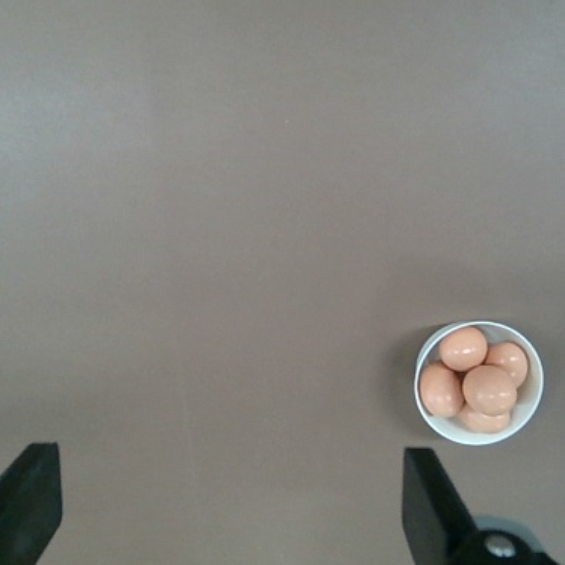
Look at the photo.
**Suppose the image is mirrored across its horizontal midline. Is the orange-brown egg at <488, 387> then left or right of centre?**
Right

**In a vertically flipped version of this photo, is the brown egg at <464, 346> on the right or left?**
Right

